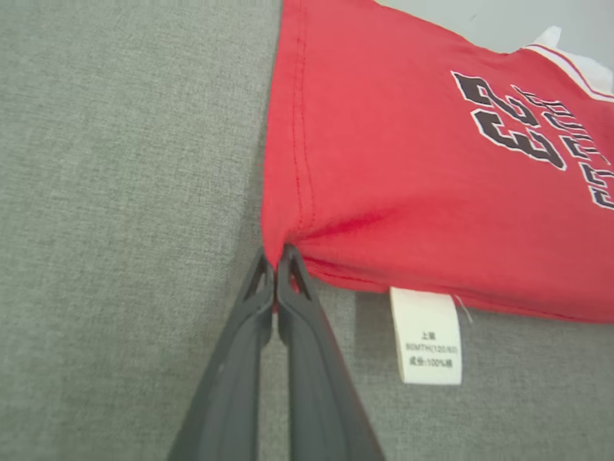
1. How far is the spot at pixel (105, 124) from me, looking through this camera?
11.8 centimetres
2. If I'm looking through this camera, how far away is the spot at pixel (106, 178)?
11.0 centimetres
3. i need the depth for the spot at pixel (177, 25)
16.2 centimetres
4. Estimate how far from the lens the spot at pixel (55, 51) is.
12.5 centimetres
5. What is the Euclidean distance between the spot at pixel (365, 156) and the spot at pixel (156, 93)?
9.9 centimetres
6. Which is further off, the spot at pixel (156, 93) or the spot at pixel (137, 16)?
the spot at pixel (137, 16)
